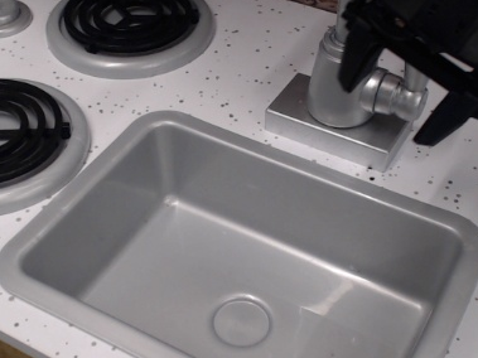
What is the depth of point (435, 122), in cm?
42.3
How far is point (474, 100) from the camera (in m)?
0.399
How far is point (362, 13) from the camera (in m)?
0.411
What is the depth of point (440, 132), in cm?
42.5
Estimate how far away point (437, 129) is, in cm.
42.5
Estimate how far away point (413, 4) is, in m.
0.402
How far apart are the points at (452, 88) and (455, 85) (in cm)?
0.6
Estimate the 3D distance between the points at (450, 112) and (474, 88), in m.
0.018
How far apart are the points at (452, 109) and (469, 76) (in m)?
0.020
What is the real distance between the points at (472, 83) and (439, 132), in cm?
3.5
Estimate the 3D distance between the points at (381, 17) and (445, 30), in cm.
4.0
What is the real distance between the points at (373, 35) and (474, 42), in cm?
5.2
